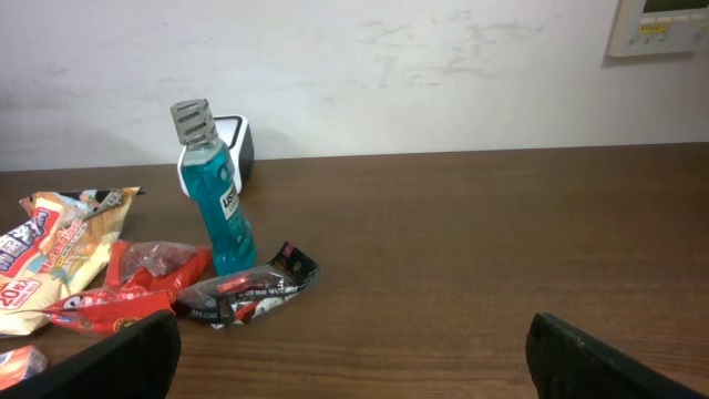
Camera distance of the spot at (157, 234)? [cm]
Approx. 45.7 cm

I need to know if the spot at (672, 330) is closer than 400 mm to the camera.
Yes

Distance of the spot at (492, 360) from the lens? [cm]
Approx. 26.8 cm

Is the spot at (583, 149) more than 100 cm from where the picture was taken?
No

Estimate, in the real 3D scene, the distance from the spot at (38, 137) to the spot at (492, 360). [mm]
Approx. 830 mm

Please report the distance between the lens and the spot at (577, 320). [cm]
Approx. 29.2 cm

